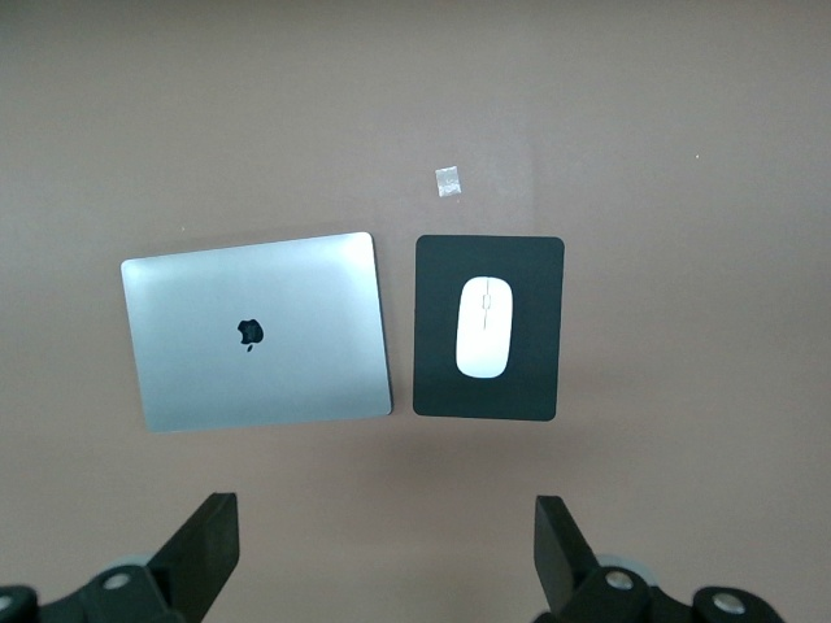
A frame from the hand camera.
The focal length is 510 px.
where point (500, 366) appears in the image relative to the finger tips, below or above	above
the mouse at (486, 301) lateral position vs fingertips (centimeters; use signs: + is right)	+8.4
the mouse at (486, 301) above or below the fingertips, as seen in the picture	above
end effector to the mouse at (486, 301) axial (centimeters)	40.1
